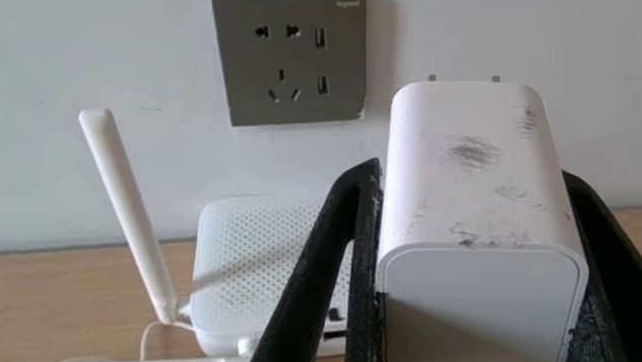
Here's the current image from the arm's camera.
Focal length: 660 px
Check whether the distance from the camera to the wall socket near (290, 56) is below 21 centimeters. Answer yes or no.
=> no
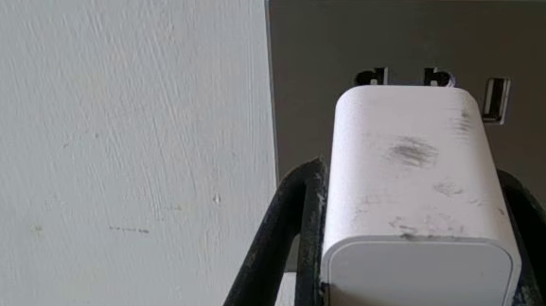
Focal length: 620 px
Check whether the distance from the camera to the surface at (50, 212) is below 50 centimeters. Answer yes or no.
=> yes
